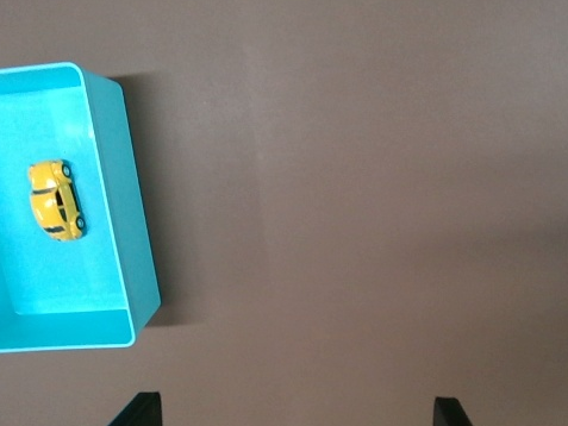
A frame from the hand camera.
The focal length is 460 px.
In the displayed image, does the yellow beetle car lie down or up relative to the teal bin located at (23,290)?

up

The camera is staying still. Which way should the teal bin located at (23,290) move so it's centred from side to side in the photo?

right

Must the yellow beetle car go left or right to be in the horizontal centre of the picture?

right

